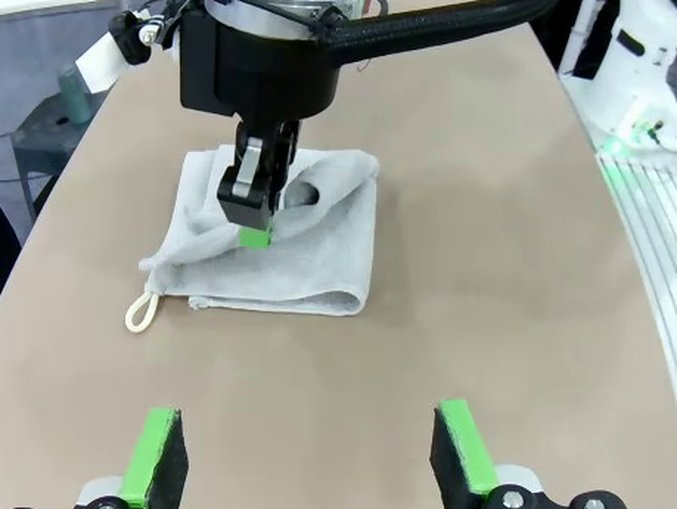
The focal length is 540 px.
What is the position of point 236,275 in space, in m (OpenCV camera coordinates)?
(-0.085, 0.017, 0.444)

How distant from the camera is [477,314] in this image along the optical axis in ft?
1.424

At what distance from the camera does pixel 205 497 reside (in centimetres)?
32.4

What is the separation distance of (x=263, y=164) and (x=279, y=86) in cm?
5.2

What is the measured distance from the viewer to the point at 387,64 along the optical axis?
68.3cm

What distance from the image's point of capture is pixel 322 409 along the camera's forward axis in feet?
1.221

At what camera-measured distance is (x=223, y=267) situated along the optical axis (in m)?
0.447

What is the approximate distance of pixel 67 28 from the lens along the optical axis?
2.560 m

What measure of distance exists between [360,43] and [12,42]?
3.093 m

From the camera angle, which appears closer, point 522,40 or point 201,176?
point 201,176

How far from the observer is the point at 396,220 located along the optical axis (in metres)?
0.496

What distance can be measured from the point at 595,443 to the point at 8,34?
3383 millimetres

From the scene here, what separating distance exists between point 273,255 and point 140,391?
161 millimetres

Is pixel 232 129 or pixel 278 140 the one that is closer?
pixel 278 140

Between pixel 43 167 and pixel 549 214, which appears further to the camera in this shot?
pixel 43 167

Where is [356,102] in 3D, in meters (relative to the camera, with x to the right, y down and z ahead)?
(0.022, -0.180, 0.618)

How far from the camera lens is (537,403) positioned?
38.4cm
